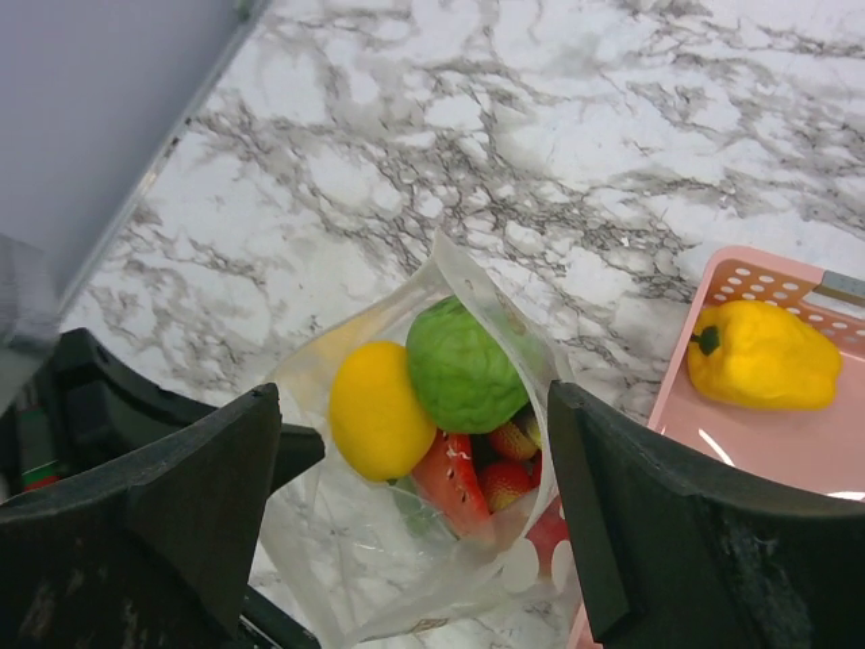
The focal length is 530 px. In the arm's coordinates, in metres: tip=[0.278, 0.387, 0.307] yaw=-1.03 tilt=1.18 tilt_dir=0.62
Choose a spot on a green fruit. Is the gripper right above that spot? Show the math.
Green fruit: pixel (466, 384)
Where the gripper would land: (488, 447)
Offset right in the picture ≈ -0.002 m
Offset up in the picture ≈ 0.026 m
Picture right, in the arm's axes = (cos(yaw), sin(yaw)) = (cos(-1.03), sin(-1.03)) = (0.515, -0.857)
Picture up, in the arm's axes = (-sin(yaw), cos(yaw)) = (0.857, 0.515)
Move = offset right × picture right + offset up × picture up = -0.002 × (0.515, -0.857) + 0.026 × (0.857, 0.515) = (0.021, 0.015) m
Goal = tip + move = (0.278, 0.387) + (0.021, 0.015) = (0.299, 0.402) m
Distance to move = √(0.021² + 0.015²) = 0.026 m
Lined up (within 0.02 m)? 0.026 ≥ 0.02, so no
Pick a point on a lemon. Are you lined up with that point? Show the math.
Lemon: pixel (383, 429)
Where the gripper would land: (488, 447)
Offset right in the picture ≈ -0.053 m
Offset up in the picture ≈ 0.009 m
Picture right, in the arm's axes = (cos(yaw), sin(yaw)) = (cos(-1.03), sin(-1.03)) = (0.515, -0.857)
Picture up, in the arm's axes = (-sin(yaw), cos(yaw)) = (0.857, 0.515)
Move = offset right × picture right + offset up × picture up = -0.053 × (0.515, -0.857) + 0.009 × (0.857, 0.515) = (-0.020, 0.050) m
Goal = tip + move = (0.278, 0.387) + (-0.020, 0.050) = (0.258, 0.437) m
Distance to move = √((-0.020)² + 0.050²) = 0.054 m
Lined up (within 0.02 m)? 0.054 ≥ 0.02, so no
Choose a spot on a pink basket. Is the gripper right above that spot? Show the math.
Pink basket: pixel (812, 452)
Where the gripper would land: (488, 447)
Offset right in the picture ≈ 0.220 m
Offset up in the picture ≈ -0.001 m
Picture right, in the arm's axes = (cos(yaw), sin(yaw)) = (cos(-1.03), sin(-1.03)) = (0.515, -0.857)
Picture up, in the arm's axes = (-sin(yaw), cos(yaw)) = (0.857, 0.515)
Move = offset right × picture right + offset up × picture up = 0.220 × (0.515, -0.857) + (-0.001) × (0.857, 0.515) = (0.112, -0.189) m
Goal = tip + move = (0.278, 0.387) + (0.112, -0.189) = (0.390, 0.198) m
Distance to move = √(0.112² + (-0.189)²) = 0.220 m
Lined up (within 0.02 m)? 0.220 ≥ 0.02, so no
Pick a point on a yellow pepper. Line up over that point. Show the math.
Yellow pepper: pixel (754, 357)
Where the gripper would land: (488, 447)
Offset right in the picture ≈ 0.167 m
Offset up in the picture ≈ 0.053 m
Picture right, in the arm's axes = (cos(yaw), sin(yaw)) = (cos(-1.03), sin(-1.03)) = (0.515, -0.857)
Picture up, in the arm's axes = (-sin(yaw), cos(yaw)) = (0.857, 0.515)
Move = offset right × picture right + offset up × picture up = 0.167 × (0.515, -0.857) + 0.053 × (0.857, 0.515) = (0.131, -0.116) m
Goal = tip + move = (0.278, 0.387) + (0.131, -0.116) = (0.409, 0.271) m
Distance to move = √(0.131² + (-0.116)²) = 0.175 m
Lined up already (within 0.02 m)? 0.175 ≥ 0.02, so no
